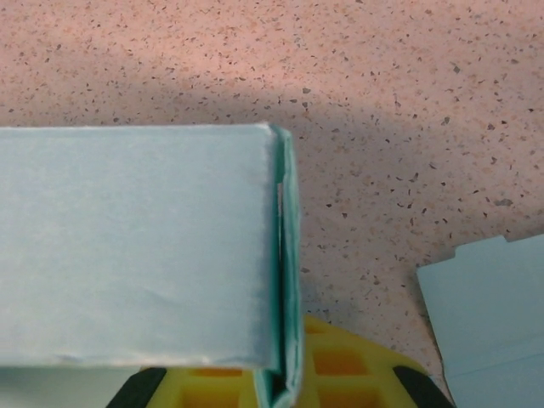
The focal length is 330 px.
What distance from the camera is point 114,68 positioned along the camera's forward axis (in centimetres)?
20.5

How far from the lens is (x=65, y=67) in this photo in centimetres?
21.1

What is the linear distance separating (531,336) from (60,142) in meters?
0.17

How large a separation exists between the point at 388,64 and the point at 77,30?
203mm

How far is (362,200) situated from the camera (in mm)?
155

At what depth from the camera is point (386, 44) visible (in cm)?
18.2

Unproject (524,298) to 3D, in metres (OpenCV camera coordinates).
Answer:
(0.099, 0.036, 0.130)

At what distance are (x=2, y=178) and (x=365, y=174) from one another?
135 mm

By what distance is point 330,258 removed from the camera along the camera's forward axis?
14.8 centimetres

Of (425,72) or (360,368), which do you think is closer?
(360,368)

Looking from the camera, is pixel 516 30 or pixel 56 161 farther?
pixel 516 30

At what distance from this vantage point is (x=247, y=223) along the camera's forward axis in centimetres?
6.0

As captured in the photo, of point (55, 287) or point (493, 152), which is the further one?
point (493, 152)

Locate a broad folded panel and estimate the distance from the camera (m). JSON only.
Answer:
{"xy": [135, 246], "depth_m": 0.060}

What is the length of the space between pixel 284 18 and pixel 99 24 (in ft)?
0.41

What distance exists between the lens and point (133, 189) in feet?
0.21

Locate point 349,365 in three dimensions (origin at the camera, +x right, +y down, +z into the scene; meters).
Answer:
(0.016, 0.034, 0.071)

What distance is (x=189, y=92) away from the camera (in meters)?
0.19
